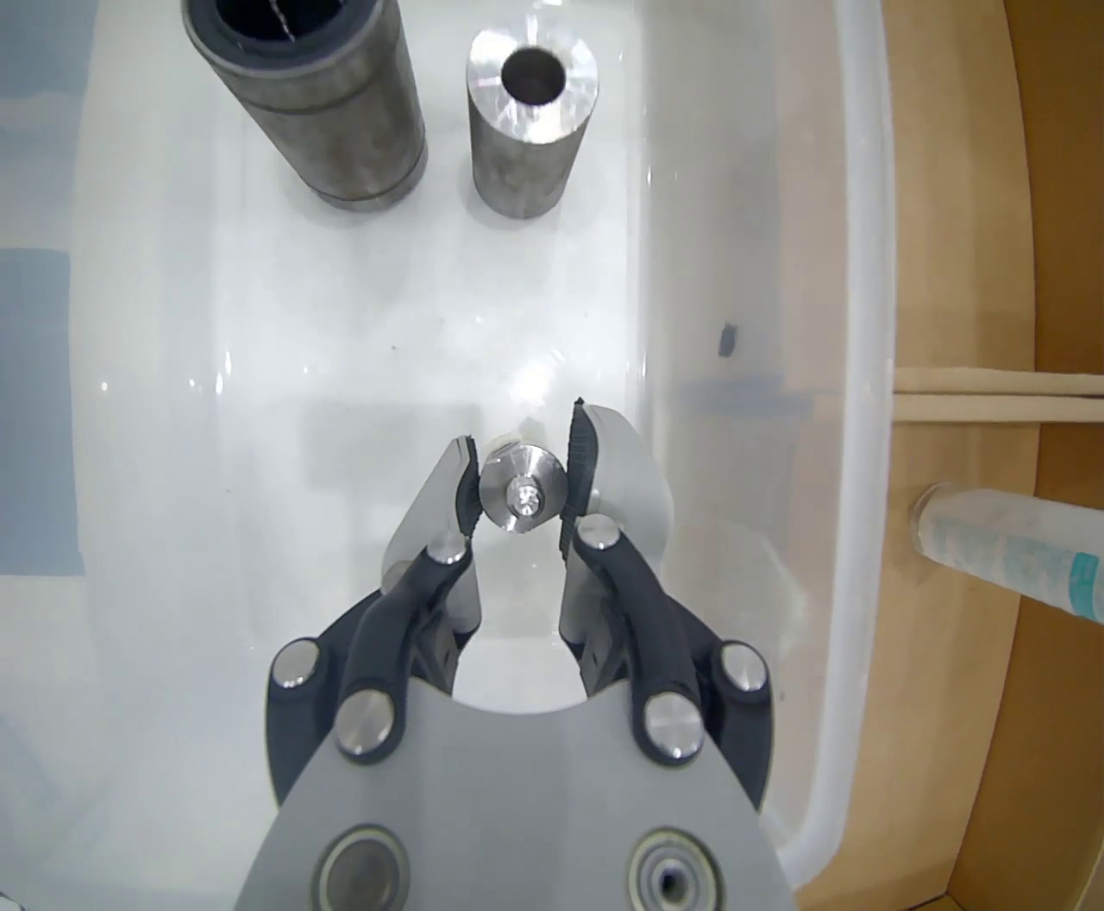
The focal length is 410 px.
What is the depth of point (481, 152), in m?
0.13
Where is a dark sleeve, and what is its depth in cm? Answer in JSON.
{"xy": [312, 102], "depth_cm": 9.9}
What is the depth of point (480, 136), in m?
0.12
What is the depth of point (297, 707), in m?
0.06
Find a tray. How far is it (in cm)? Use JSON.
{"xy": [864, 257], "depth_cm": 7.8}
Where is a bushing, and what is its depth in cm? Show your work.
Location: (531, 129)
Endpoints: (470, 120), (593, 113)
Size in the image = sqrt((593 - 470)^2 + (120 - 113)^2) = 123 px
True size: about 3.6 cm
Distance = focal length * true size / size in the image = 410 * 3.6 / 123 = 12.0 cm
